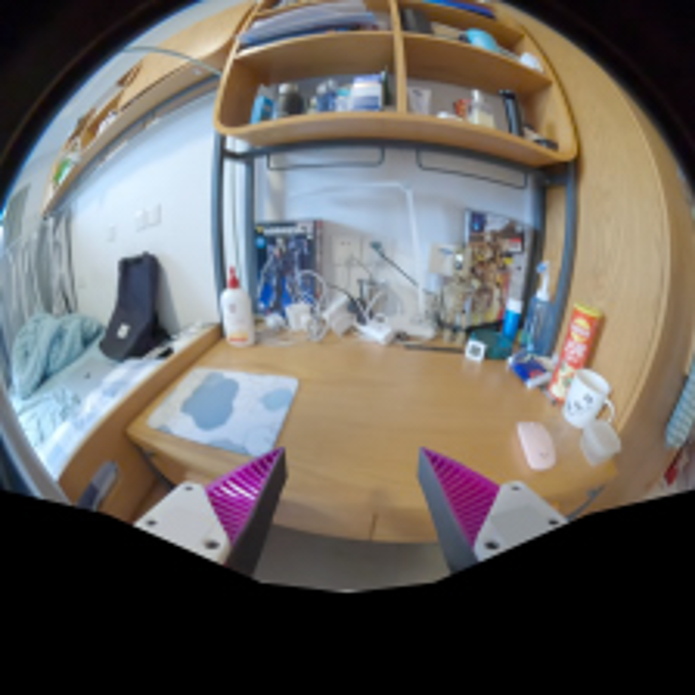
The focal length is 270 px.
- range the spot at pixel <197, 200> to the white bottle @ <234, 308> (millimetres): 544
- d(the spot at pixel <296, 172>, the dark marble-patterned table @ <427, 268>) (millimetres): Not in this picture.
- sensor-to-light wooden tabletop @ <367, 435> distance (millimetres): 407
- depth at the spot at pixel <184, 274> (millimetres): 908
